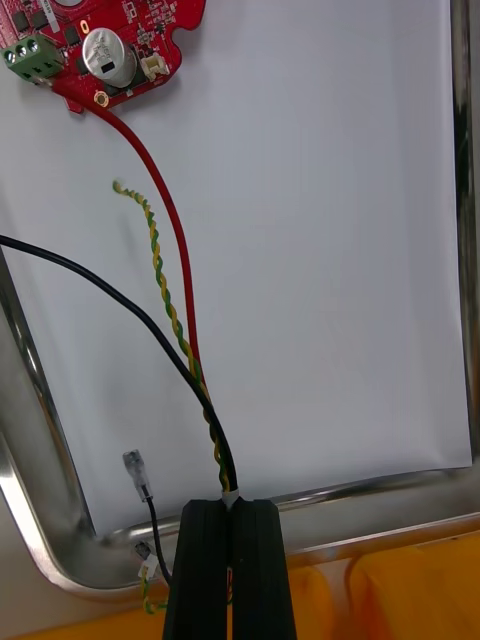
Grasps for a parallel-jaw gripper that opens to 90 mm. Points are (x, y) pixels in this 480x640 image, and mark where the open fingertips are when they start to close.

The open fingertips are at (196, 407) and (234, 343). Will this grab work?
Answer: Yes

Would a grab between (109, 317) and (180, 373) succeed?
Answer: No

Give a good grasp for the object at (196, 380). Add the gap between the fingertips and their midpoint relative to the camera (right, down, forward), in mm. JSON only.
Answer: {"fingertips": [[183, 419], [192, 314]], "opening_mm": 44, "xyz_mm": [-17, 19, 153]}

